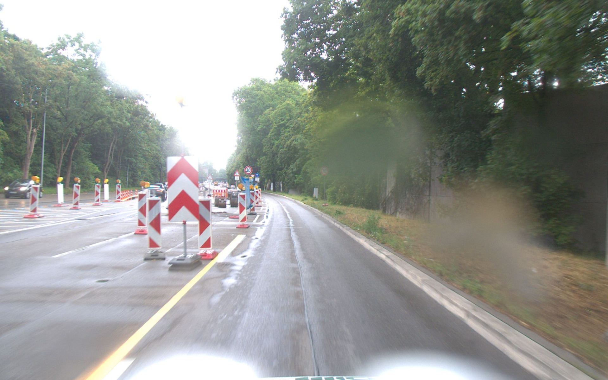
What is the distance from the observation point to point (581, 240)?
14.0 meters

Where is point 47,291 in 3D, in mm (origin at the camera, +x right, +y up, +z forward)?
(-3774, -1438, 7370)

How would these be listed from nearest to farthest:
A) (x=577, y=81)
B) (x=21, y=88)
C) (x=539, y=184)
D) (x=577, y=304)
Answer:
(x=577, y=304)
(x=577, y=81)
(x=539, y=184)
(x=21, y=88)

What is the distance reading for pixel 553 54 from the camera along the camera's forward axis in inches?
282

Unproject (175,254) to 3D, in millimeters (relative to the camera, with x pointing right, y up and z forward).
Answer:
(-2969, -1441, 11373)

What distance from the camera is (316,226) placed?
812 inches

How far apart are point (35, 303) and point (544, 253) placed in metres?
9.77

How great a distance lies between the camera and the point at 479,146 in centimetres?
1689

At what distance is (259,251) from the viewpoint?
12558mm

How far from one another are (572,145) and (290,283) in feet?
33.1

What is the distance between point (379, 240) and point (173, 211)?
21.3 feet

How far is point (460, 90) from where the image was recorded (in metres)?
20.8

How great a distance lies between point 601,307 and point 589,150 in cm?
909

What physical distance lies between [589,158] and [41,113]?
4902 centimetres

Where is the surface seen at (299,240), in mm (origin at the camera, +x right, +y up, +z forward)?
(-280, -1486, 14786)

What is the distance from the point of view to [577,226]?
14.1m

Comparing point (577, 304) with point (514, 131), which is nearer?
point (577, 304)

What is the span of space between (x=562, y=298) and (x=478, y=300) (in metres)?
1.00

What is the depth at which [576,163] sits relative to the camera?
14.2 m

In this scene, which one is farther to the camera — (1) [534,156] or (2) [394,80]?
(2) [394,80]

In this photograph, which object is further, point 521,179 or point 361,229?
point 361,229

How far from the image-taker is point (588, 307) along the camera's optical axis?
6.14 meters

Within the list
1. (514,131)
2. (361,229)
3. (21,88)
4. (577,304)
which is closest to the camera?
(577,304)
